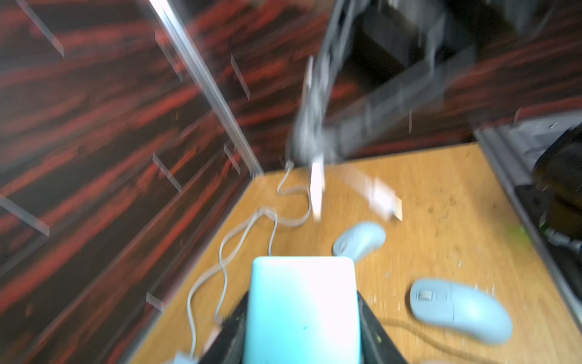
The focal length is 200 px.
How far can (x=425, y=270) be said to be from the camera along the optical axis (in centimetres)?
33.6

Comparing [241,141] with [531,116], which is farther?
[241,141]

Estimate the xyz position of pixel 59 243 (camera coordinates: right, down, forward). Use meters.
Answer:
(-0.424, 0.098, 0.361)

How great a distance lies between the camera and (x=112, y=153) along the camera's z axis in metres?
0.438

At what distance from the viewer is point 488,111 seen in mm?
495

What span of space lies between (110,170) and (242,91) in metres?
0.391

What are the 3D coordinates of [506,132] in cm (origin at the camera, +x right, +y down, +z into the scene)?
(48.2, -11.3, 47.1)

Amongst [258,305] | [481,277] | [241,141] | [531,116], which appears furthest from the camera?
[241,141]

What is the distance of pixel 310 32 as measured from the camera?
494 mm

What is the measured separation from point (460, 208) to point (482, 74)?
0.992 ft

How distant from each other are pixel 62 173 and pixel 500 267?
744mm

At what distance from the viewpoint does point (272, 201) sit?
0.634 meters

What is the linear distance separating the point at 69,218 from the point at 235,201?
41.7cm

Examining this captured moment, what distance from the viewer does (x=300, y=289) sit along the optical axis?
0.071m

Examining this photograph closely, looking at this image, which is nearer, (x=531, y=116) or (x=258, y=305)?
(x=258, y=305)

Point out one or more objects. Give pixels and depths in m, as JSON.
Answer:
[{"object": "light blue mouse", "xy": [359, 241], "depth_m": 0.379}, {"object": "charger block", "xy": [302, 309], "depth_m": 0.068}]

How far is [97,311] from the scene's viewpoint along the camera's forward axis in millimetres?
395

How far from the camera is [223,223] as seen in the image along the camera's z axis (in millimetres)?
651
